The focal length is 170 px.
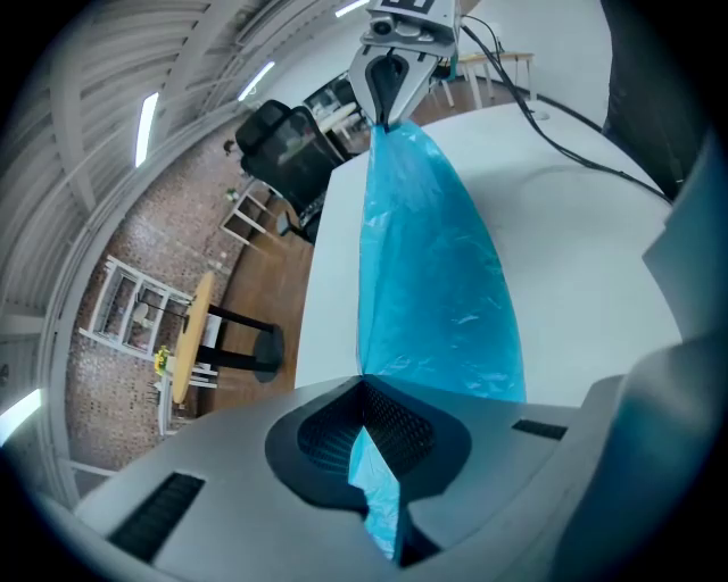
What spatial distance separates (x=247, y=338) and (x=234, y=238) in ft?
8.33

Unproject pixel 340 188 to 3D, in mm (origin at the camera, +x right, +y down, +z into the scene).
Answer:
(-44, -222, 354)

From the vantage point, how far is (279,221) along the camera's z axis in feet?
2.79

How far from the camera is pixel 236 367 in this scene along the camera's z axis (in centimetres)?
102.7

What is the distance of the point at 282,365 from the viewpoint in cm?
130.8

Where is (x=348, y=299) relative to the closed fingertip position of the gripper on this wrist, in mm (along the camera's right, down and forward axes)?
(-23, -37, 105)

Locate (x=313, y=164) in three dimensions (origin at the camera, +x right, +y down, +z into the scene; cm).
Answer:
(-28.8, -75.3, 90.2)

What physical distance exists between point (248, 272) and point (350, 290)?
300.6 cm

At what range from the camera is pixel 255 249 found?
111.59 inches

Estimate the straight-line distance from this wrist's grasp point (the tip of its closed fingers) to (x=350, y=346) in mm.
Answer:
79

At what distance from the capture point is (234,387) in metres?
1.57

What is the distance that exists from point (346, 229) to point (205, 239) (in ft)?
12.65

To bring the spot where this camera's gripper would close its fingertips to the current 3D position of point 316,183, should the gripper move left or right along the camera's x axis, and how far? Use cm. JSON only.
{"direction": "left", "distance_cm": 28.6}

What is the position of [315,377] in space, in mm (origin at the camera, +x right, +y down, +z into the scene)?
(-54, 112, 191)

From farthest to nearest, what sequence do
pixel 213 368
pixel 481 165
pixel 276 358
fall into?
pixel 213 368
pixel 276 358
pixel 481 165

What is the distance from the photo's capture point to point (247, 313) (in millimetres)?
2011

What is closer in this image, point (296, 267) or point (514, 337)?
point (514, 337)

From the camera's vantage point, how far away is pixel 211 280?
3.076 feet

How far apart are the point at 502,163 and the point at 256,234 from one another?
3.99 meters

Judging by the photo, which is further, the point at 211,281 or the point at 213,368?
the point at 213,368

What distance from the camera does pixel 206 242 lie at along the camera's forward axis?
2.60m

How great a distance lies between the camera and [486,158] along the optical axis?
0.615 ft

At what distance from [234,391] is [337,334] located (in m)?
2.28

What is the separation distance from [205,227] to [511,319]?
165.41 inches

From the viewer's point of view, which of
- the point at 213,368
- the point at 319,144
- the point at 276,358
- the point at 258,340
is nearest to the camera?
the point at 319,144

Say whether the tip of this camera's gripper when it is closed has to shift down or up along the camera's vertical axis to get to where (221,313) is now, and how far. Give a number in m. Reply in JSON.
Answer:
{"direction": "down", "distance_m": 0.161}

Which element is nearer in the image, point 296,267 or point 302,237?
point 302,237
